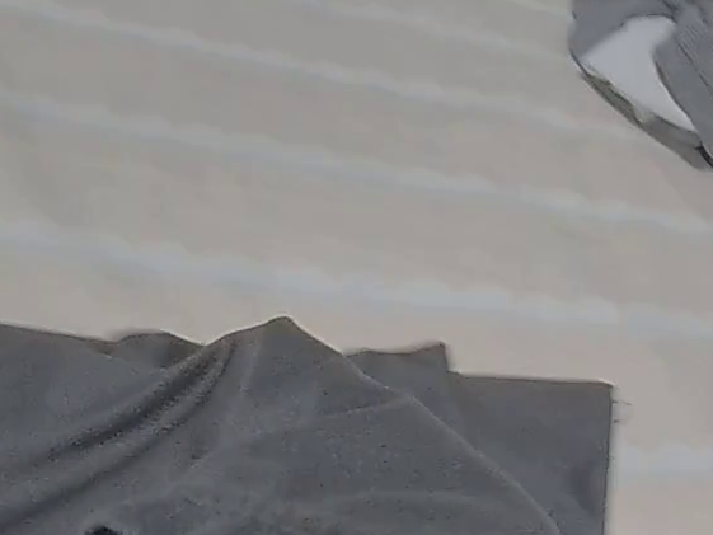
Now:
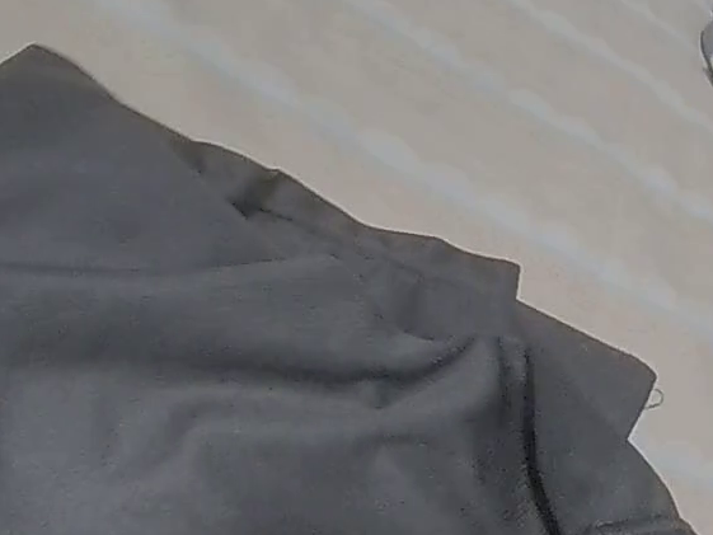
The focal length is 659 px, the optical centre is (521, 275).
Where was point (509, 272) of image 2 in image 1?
[439, 353]
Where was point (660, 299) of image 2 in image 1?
[601, 315]
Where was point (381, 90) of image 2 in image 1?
[272, 222]
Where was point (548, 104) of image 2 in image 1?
[435, 172]
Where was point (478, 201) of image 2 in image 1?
[396, 292]
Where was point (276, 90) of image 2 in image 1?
[174, 261]
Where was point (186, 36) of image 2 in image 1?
[76, 241]
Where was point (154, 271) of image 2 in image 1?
[113, 478]
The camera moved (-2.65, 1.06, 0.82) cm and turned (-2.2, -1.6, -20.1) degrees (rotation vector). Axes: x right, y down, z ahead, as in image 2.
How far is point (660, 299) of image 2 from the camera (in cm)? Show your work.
In image 1: (601, 315)
Lens distortion: small
Without the rotation = (601, 315) rotated by (2.2, 1.6, 20.1) degrees = (605, 319)
Disparity in x = 605 - 660 = -55 px
Pixels from centre = 605 - 521 = 84 px
Depth = (focal length * move right - pixels from centre * move ahead) / disparity = (659 * (-2.65) - 84 * 0.82) / (-55) = (-1746.35 - 68.88) / (-55) = -1815.23 / (-55) = 33.0 cm
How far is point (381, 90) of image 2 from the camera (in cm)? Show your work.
In image 1: (272, 222)
Lens distortion: too large to triangulate
Depth ~ 28.0 cm
